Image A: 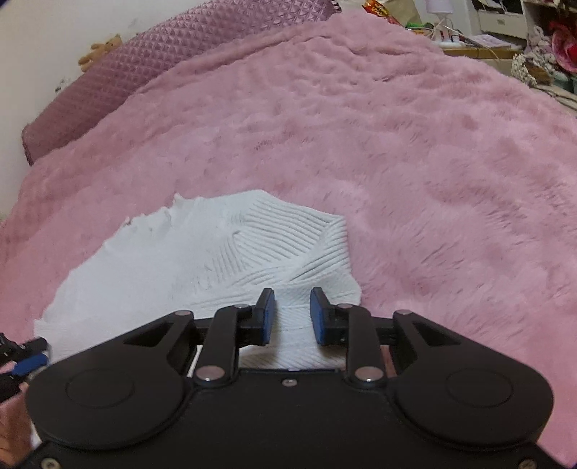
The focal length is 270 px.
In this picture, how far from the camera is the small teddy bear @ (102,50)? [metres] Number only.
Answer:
1.017
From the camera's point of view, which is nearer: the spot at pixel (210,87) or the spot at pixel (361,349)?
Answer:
spot at pixel (361,349)
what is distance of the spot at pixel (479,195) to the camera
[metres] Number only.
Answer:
0.173
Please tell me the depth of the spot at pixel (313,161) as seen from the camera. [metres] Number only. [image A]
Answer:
0.295
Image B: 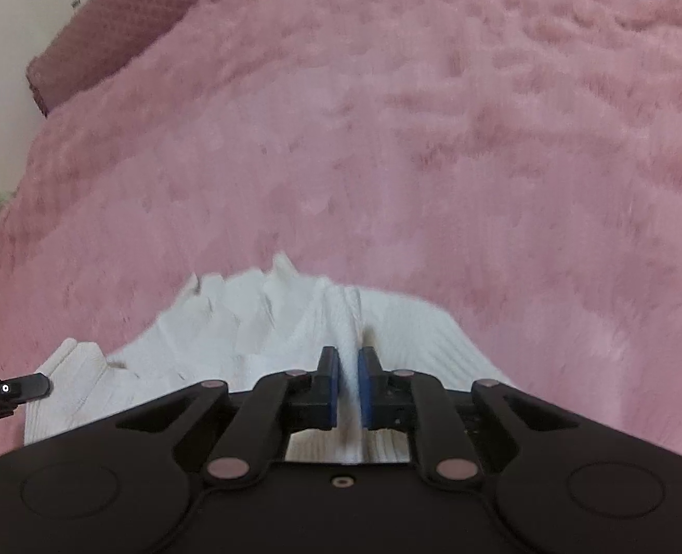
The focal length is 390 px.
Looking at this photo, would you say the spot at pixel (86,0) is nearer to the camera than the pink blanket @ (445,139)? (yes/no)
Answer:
No.
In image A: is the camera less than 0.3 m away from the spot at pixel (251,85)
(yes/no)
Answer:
No.
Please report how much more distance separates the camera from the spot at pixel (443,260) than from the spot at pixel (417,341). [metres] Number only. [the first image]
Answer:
0.077
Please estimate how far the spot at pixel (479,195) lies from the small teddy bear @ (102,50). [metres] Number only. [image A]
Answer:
1.875
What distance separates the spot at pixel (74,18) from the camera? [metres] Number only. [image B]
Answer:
1.008
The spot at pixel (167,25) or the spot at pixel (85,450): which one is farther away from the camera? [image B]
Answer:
spot at pixel (167,25)
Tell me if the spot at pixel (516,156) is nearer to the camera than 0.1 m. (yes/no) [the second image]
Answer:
No.
